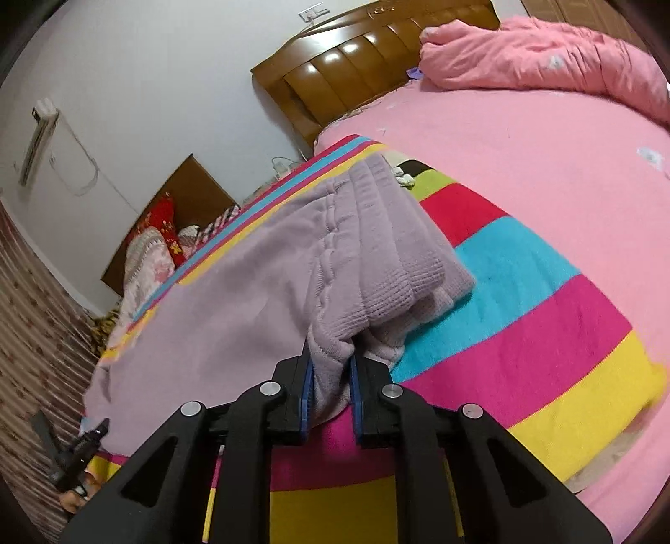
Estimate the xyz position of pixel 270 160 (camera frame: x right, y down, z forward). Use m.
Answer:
(-0.408, -0.730, 1.466)

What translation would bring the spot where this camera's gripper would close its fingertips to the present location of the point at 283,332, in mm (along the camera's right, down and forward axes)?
(-33, -3, 27)

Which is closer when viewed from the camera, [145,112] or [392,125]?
[392,125]

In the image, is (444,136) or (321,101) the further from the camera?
(321,101)

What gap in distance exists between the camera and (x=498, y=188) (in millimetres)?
246

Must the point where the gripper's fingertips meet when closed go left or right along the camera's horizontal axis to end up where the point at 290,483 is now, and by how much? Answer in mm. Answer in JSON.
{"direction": "left", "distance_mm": 24}

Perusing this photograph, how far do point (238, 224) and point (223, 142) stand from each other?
1.230 metres

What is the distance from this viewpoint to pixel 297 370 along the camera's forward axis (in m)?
0.093

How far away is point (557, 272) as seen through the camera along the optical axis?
0.093m

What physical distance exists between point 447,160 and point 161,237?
148.6 cm

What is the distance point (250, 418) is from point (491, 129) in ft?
1.792

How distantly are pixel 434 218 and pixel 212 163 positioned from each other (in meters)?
1.638

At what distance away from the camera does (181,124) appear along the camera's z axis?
1.195 m

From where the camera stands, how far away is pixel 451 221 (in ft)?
0.526

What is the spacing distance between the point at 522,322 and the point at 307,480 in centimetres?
12.6

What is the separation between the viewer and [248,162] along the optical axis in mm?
1448

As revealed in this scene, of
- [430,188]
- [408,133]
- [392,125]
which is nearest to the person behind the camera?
[430,188]

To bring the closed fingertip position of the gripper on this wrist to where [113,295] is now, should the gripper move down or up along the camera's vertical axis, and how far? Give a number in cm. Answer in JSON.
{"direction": "down", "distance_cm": 13.4}

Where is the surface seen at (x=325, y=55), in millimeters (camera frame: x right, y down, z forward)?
(-58, -1202, 1017)

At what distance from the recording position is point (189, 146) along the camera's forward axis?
129.4cm

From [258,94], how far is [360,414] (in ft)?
5.428

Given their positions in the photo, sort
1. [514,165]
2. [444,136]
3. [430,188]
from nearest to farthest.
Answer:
1. [430,188]
2. [514,165]
3. [444,136]

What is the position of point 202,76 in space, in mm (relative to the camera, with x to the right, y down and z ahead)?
(-800, -1200, 1044)

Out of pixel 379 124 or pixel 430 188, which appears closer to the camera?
pixel 430 188

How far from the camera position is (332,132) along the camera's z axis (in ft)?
3.388

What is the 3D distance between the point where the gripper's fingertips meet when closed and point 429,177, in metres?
0.172

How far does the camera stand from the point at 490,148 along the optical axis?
1.068 ft
